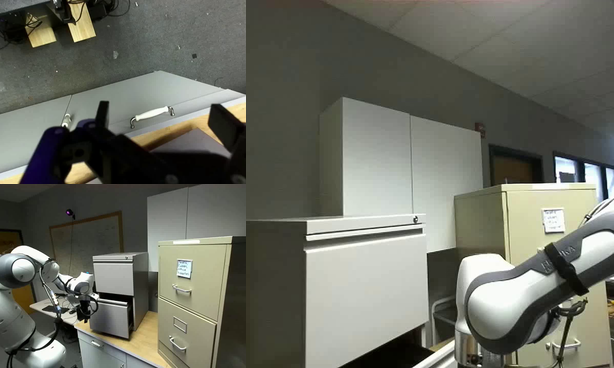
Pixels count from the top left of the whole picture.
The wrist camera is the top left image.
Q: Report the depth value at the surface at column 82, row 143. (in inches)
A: 4.4 inches
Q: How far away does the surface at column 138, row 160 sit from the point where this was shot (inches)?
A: 3.3 inches
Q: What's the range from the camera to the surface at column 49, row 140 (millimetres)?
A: 105 millimetres
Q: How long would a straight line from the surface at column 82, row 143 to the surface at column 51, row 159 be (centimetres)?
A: 2.2 centimetres
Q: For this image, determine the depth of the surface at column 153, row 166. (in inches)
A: 3.0 inches
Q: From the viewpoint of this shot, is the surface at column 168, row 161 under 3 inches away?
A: no
